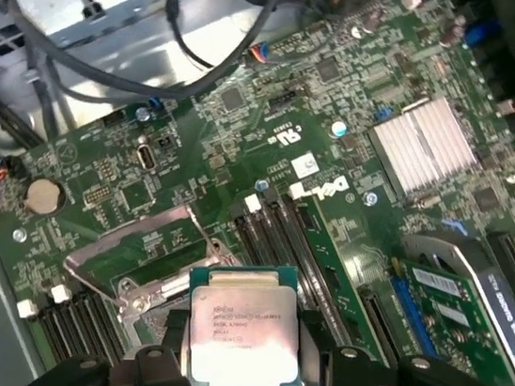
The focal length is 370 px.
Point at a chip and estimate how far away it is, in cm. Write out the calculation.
Pixel: (327, 67)
Edges: (324, 60), (331, 81)
Size in pixels = sqrt((331 - 324)^2 + (81 - 60)^2) = 22 px
Physical size: about 1.3 cm
Depth = focal length * physical size / size in pixels = 370 * 1.3 / 22 = 21.9 cm
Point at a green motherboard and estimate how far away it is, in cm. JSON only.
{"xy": [266, 165], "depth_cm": 21.6}
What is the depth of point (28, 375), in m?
0.202
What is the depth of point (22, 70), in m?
0.240
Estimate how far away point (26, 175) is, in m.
0.218
